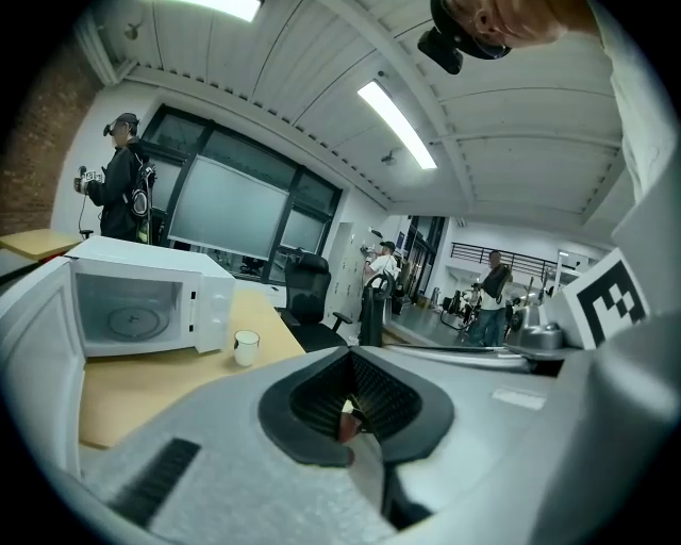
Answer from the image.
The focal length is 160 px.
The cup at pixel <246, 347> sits 0.39m from the camera.
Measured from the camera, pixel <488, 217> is 2.05m away.
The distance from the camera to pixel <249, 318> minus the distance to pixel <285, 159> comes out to -1.66m.
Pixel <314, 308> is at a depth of 1.56m.
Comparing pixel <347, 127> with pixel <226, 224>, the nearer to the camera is pixel <347, 127>.
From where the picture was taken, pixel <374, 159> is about 2.27m away.
